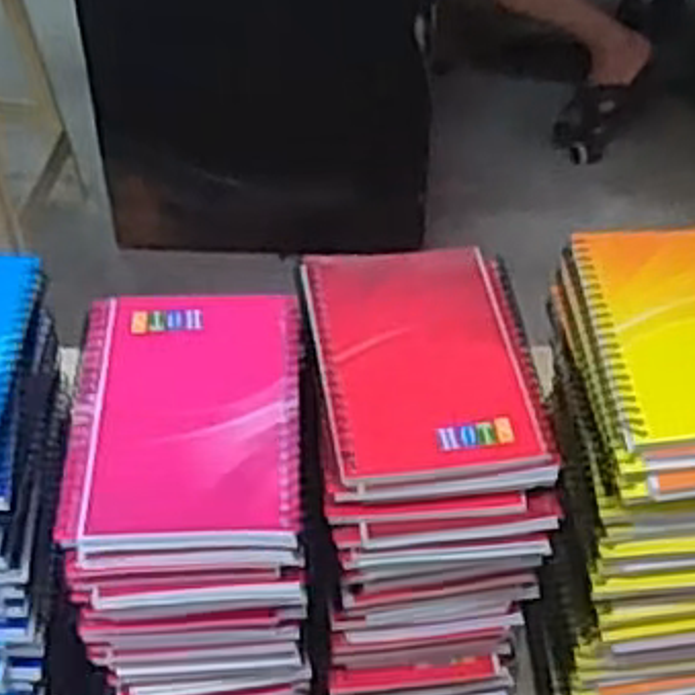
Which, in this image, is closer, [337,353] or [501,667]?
[337,353]

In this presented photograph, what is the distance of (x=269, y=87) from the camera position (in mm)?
2427

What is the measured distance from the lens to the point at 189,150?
249.3cm

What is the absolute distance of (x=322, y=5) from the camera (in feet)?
7.70

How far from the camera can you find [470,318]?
0.54 m

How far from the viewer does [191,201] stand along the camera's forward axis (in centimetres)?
254.9

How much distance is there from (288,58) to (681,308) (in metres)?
1.94

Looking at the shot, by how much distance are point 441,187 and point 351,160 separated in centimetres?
49.4

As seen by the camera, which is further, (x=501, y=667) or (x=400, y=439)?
(x=501, y=667)

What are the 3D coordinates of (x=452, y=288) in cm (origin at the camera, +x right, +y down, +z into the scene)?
(4.7, -2.6, 55.5)

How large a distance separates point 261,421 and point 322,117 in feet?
6.62

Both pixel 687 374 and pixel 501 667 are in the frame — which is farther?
pixel 501 667

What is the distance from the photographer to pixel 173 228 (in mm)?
2573

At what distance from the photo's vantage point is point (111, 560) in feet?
1.55

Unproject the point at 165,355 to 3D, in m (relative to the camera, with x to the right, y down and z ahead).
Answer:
(-0.077, 0.004, 0.530)

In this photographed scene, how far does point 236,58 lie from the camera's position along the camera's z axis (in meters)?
2.39

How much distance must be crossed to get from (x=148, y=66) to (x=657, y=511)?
200.6cm

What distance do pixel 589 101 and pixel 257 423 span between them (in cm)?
251.4

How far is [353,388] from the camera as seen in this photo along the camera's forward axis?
1.670 ft

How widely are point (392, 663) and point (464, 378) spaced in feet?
0.52

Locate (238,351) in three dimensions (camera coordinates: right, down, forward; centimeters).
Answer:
(-4.6, 0.2, 53.1)
